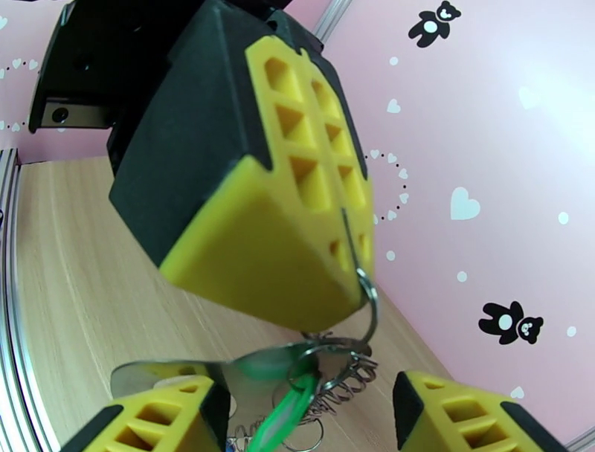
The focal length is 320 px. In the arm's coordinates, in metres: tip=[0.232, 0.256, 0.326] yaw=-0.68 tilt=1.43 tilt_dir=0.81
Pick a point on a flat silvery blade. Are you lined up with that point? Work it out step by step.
Flat silvery blade: pixel (185, 368)
Spot straight below the gripper: (316, 389)
Gap right in the image ≈ -0.041 m
Gap up in the image ≈ -0.002 m
Image right, in the arm's axes = (cos(yaw), sin(yaw)) = (cos(-0.68), sin(-0.68)) = (0.778, -0.629)
Image up, in the arm's axes = (-sin(yaw), cos(yaw)) = (0.629, 0.778)
Move = gap right × image right + gap up × image up = -0.041 × (0.778, -0.629) + (-0.002) × (0.629, 0.778) = (-0.033, 0.024) m
Goal = tip + move = (0.232, 0.256) + (-0.033, 0.024) = (0.199, 0.280) m
Distance to move = √((-0.033)² + 0.024²) = 0.041 m
Lined up (within 0.02 m)? 0.041 ≥ 0.02, so no
